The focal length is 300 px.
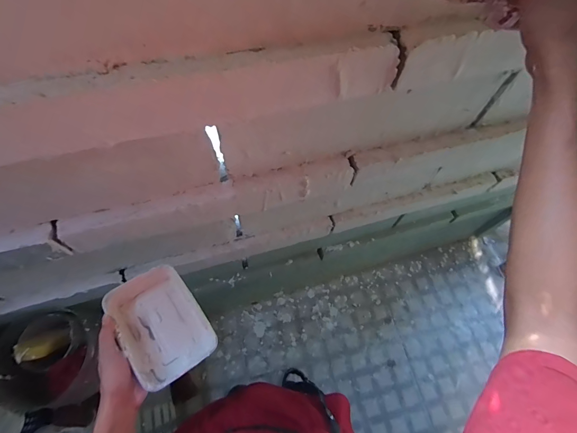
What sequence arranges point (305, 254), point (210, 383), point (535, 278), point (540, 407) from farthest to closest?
point (210, 383)
point (305, 254)
point (535, 278)
point (540, 407)

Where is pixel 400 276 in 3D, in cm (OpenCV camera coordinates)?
(63.5, 33.8, 167.8)

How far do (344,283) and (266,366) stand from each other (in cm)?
59.0

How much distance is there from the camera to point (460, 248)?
1.759 m

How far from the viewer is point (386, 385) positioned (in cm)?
141.6

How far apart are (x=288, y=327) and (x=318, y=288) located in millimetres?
262

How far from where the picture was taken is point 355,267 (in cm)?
165.8

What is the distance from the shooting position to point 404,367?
1.460 meters

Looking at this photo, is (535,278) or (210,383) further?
(210,383)

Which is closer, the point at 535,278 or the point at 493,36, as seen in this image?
the point at 535,278

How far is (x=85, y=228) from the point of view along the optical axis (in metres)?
0.556

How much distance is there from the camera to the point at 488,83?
60.0cm

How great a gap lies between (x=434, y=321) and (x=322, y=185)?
130.7 cm

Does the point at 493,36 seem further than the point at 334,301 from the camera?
No

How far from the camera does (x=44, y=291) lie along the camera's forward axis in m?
0.792

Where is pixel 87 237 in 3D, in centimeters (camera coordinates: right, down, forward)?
(-39.0, 4.2, 57.5)

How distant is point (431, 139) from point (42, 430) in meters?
1.238

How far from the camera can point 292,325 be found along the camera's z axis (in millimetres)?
1517

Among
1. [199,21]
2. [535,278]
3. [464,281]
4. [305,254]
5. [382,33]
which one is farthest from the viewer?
[464,281]

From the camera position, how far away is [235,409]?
48.7 cm

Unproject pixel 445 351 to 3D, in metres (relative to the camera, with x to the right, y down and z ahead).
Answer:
(0.793, 0.679, 1.490)

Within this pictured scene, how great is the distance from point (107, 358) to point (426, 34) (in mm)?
633

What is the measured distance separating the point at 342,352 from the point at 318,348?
0.118 metres
